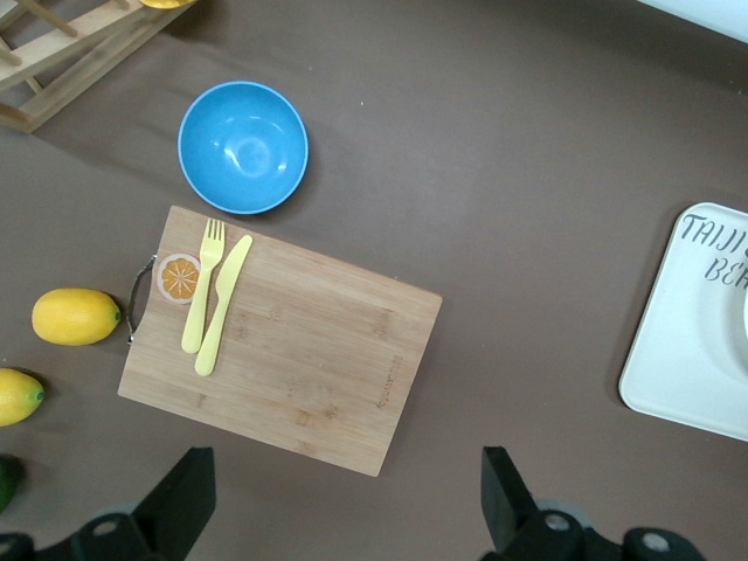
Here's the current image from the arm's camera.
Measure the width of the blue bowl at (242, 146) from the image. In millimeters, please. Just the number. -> 135
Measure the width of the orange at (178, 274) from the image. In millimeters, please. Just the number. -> 48
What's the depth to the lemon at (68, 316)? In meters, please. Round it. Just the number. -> 0.49
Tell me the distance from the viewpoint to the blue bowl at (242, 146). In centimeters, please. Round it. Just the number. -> 51
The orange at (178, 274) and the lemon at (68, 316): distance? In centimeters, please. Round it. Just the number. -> 12
